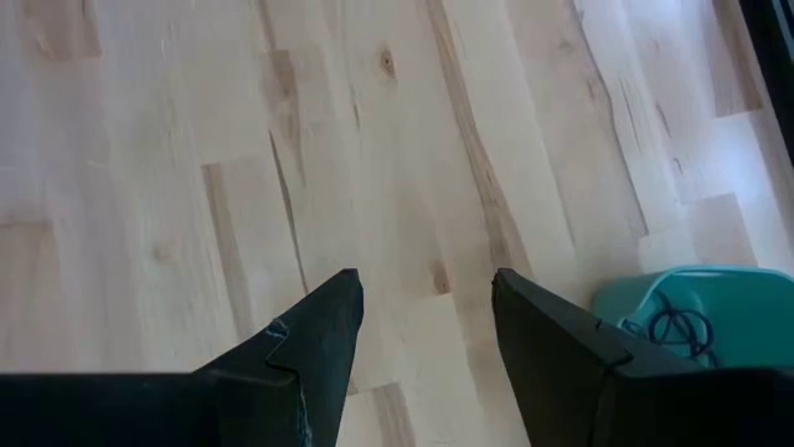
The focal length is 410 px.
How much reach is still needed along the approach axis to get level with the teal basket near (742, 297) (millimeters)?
114 mm.
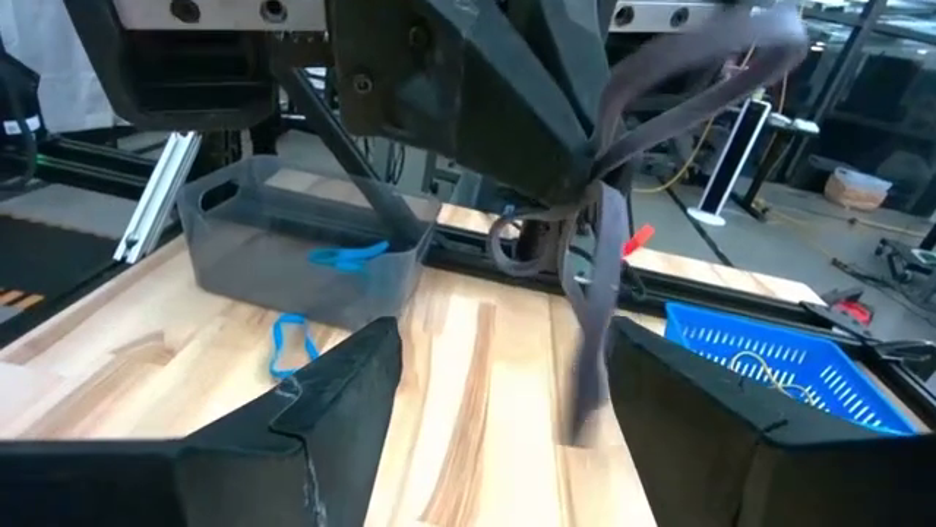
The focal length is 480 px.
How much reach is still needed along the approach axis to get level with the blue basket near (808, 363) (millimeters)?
263 mm.
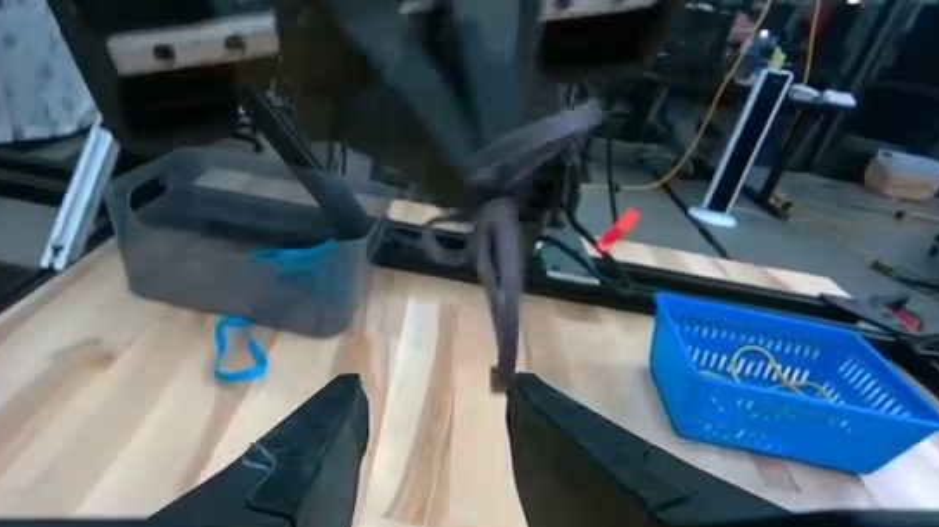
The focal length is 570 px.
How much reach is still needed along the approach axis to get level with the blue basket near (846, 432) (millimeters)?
197 mm.
